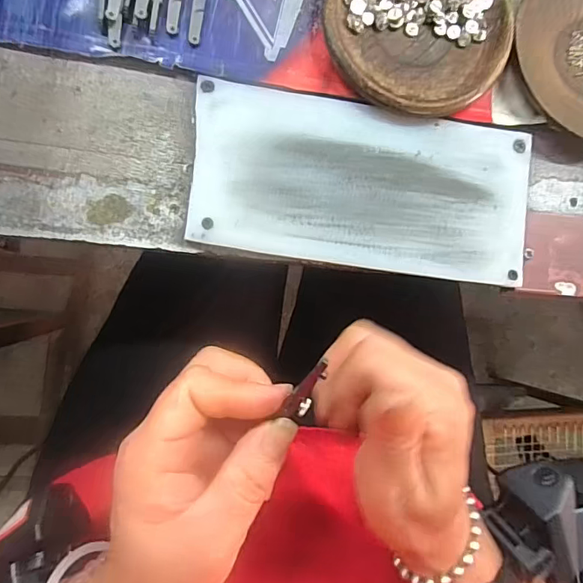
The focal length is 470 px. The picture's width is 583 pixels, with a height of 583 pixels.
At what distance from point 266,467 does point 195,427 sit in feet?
0.112

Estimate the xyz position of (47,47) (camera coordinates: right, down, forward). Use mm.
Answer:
(-133, -133, 243)

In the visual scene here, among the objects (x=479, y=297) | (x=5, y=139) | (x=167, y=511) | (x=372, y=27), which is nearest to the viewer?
(x=167, y=511)

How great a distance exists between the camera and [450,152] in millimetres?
275

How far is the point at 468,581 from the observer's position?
0.796 ft

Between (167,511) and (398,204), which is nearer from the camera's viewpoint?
(167,511)

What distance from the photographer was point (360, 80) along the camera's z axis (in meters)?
0.255

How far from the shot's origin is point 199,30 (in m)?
0.255

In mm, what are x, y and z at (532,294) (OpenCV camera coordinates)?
(146, 1, 291)

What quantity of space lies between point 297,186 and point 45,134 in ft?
0.456

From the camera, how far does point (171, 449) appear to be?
0.634 ft

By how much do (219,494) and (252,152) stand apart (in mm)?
170

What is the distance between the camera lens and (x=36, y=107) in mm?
244

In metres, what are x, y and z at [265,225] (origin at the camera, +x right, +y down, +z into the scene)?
(-0.015, -0.037, 0.257)

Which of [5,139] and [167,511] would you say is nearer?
[167,511]

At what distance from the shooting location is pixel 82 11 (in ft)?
0.807

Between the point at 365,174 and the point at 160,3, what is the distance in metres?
0.148

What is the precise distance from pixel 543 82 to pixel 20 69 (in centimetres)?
30.5

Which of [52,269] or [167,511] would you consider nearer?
[167,511]

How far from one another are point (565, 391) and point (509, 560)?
898 mm

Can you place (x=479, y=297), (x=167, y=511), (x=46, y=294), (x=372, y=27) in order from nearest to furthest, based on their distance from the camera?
(x=167, y=511), (x=372, y=27), (x=46, y=294), (x=479, y=297)

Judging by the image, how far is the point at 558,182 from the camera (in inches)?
11.70

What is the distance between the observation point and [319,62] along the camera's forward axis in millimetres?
266
